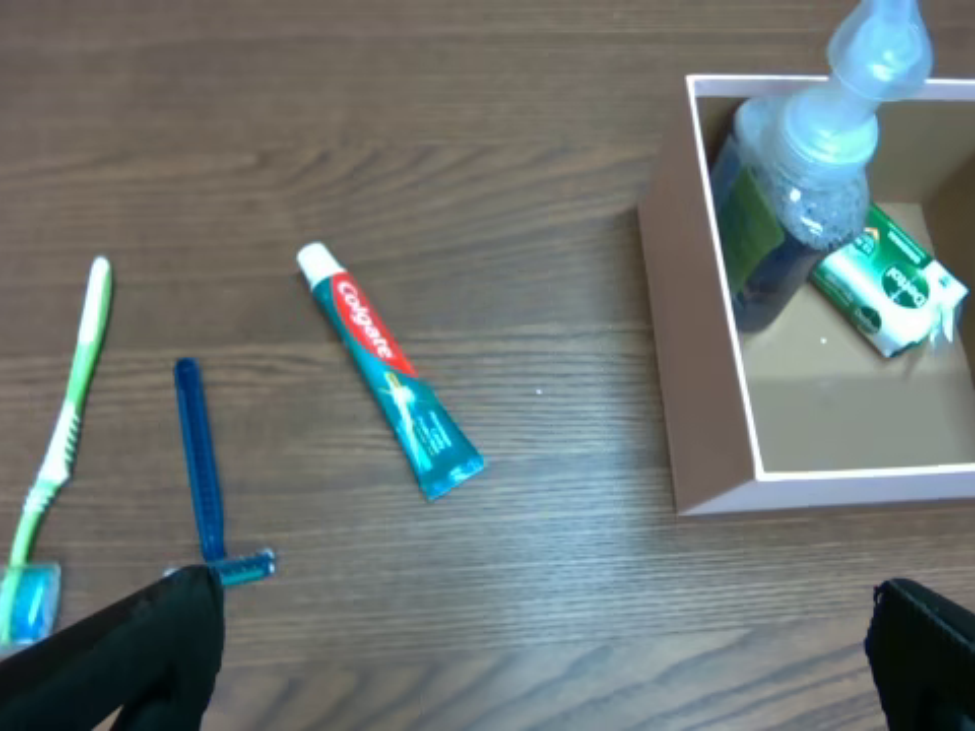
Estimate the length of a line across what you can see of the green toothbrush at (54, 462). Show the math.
Real size ≈ 18.0 cm
Edges: (2, 644), (110, 267)
Size in pixels = √((110 − 2)² + (644 − 267)²) = 392 px
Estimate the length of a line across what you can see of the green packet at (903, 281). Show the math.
Real size ≈ 5.6 cm
Edges: (859, 330), (929, 254)
Size in pixels = √((929 − 859)² + (330 − 254)²) = 103 px
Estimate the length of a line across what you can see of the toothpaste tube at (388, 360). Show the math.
Real size ≈ 14.3 cm
Edges: (326, 248), (457, 484)
Size in pixels = √((457 − 326)² + (484 − 248)²) = 270 px
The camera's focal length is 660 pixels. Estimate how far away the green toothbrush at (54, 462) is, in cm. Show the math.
Depth = focal length × real size ÷ size in pixels = 660 × 18.0 ÷ 392 = 30.3 cm
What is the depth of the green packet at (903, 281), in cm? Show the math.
Depth = focal length × real size ÷ size in pixels = 660 × 5.6 ÷ 103 = 35.9 cm
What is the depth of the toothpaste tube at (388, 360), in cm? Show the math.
Depth = focal length × real size ÷ size in pixels = 660 × 14.3 ÷ 270 = 35.0 cm
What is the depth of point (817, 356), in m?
0.37
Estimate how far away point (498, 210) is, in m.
0.38
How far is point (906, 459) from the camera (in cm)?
35.2
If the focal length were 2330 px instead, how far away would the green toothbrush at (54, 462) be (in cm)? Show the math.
Depth = focal length × real size ÷ size in pixels = 2330 × 18.0 ÷ 392 = 107.0 cm
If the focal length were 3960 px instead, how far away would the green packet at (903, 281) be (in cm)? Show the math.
Depth = focal length × real size ÷ size in pixels = 3960 × 5.6 ÷ 103 = 215.3 cm
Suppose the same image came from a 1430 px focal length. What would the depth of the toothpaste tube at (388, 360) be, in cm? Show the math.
Depth = focal length × real size ÷ size in pixels = 1430 × 14.3 ÷ 270 = 75.7 cm
